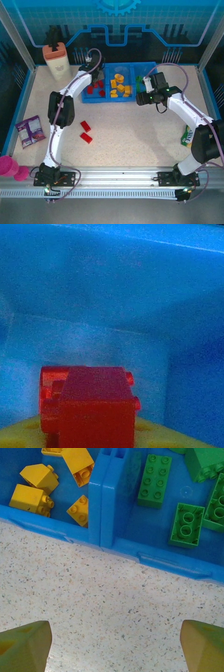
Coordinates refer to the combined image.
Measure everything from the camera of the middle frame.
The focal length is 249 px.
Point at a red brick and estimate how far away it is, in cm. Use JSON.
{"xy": [93, 430], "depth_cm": 6.0}
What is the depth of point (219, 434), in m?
0.113
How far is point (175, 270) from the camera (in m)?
0.107
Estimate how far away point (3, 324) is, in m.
0.177
